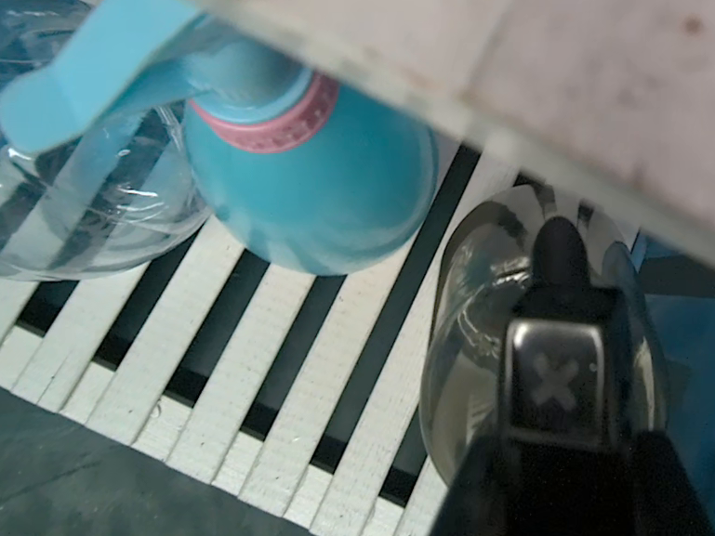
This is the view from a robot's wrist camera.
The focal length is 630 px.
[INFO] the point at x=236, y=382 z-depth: 30.6 centimetres
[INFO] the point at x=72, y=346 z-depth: 31.3 centimetres
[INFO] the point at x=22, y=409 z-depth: 32.0 centimetres
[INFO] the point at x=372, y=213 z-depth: 20.5 centimetres
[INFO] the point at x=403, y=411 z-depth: 29.6 centimetres
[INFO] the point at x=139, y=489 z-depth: 31.4 centimetres
